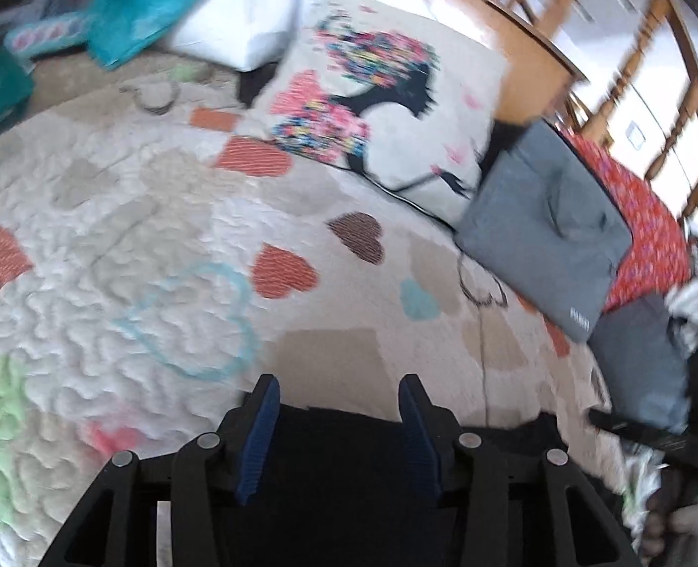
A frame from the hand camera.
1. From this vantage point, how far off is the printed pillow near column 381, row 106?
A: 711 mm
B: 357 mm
B
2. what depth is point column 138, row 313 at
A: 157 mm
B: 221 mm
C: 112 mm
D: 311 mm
A
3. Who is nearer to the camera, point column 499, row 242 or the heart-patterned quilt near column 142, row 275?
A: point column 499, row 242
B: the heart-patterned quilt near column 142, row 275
B
